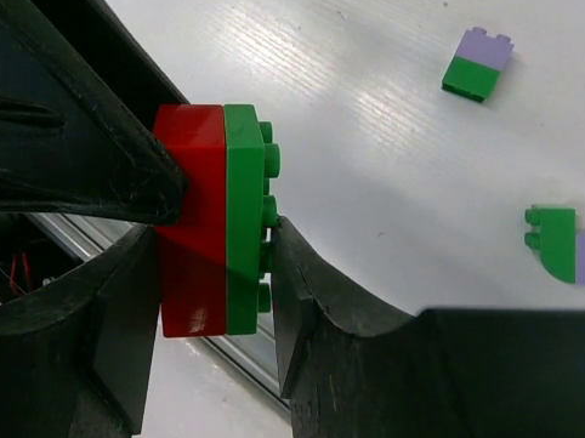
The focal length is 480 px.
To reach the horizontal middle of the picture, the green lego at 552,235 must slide left.
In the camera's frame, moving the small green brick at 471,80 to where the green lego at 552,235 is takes 43 mm to the right, 101 mm down and 18 mm back.
